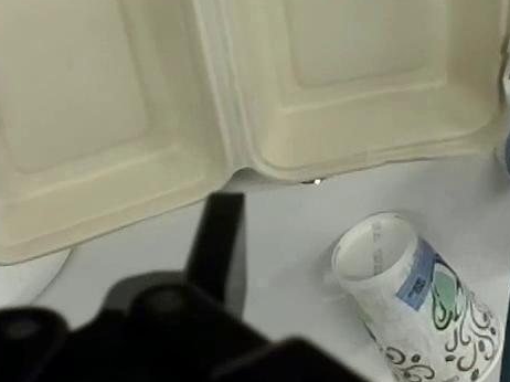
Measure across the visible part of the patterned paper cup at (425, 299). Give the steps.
Actual size ~ 7.2 cm
Endpoints: (376, 345), (456, 272)
Apparent size = sqrt((456 - 376)**2 + (345 - 272)**2) = 108 px
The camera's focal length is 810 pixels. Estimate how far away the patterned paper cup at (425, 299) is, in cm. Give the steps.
Depth = focal length * actual size / apparent size = 810 * 7.2 / 108 = 54.0 cm
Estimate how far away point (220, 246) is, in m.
0.13
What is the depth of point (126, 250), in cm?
51.3
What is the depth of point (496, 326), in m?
0.57
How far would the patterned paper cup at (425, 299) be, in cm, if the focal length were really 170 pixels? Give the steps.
Depth = focal length * actual size / apparent size = 170 * 7.2 / 108 = 11.3 cm
